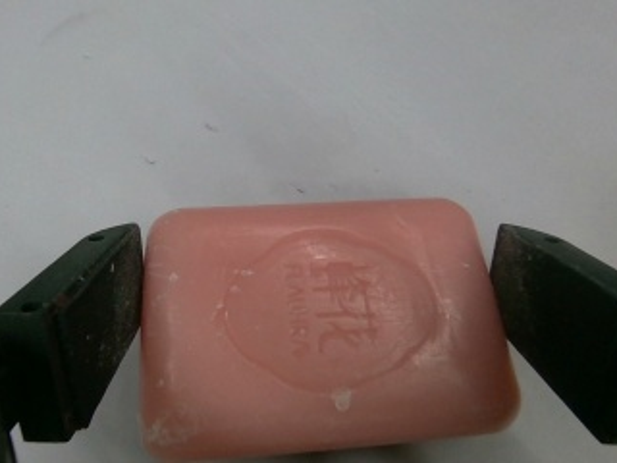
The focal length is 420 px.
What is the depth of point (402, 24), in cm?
16.4
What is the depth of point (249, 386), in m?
0.07
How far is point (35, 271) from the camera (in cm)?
11.6
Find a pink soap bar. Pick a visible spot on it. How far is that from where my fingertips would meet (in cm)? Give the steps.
Where the fingertips would meet: pixel (313, 255), depth ≈ 11.2 cm
Pink soap bar: pixel (324, 342), depth ≈ 7.7 cm
Ahead = object depth − fingertip depth = 7.7 − 11.2 = -3.5 cm
Right of the fingertips ≈ -0.1 cm
Down from the fingertips ≈ 1.4 cm
Total distance = √(ahead² + right² + down²) = √((-3.5)² + (-0.1)² + 1.4²) = 3.8 cm
